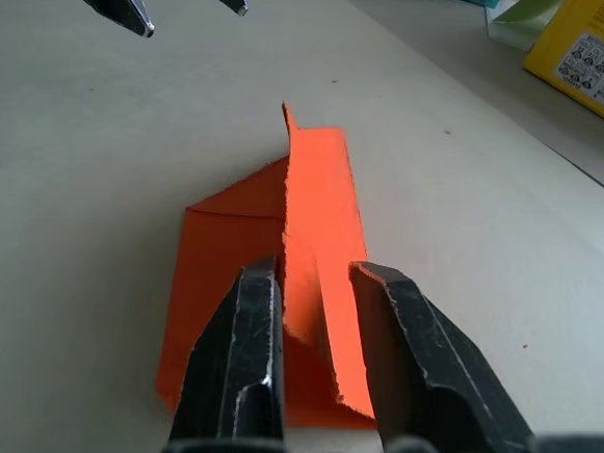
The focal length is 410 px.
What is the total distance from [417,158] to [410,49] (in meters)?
0.14

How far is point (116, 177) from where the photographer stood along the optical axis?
164 millimetres

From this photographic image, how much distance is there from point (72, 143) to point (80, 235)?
5.2 cm

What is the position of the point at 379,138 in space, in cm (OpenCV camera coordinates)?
(4.3, -4.9, 22.7)

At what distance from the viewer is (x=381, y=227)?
0.18 metres

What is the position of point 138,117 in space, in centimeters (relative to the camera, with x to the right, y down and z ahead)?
(-7.9, -5.2, 19.2)

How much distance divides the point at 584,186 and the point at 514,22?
17.5 cm

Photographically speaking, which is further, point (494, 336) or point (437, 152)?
point (437, 152)

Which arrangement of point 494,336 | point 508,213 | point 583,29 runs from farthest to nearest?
point 583,29 > point 508,213 > point 494,336

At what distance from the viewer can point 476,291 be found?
0.556ft

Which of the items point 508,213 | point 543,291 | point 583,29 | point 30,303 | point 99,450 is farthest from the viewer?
point 583,29

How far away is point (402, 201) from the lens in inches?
7.74

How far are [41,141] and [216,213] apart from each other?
82mm

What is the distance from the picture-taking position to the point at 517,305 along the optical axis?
0.17m

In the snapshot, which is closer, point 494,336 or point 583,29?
point 494,336

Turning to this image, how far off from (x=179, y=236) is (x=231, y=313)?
0.09m

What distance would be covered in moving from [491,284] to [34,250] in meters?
0.18

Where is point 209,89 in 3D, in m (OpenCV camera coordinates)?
(-0.051, -0.075, 0.222)

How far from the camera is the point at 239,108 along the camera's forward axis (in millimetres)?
216

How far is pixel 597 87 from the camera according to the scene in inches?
10.34

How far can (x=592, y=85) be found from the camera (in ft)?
0.87

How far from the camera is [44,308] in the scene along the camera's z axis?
0.403ft

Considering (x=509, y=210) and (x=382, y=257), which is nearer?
(x=382, y=257)
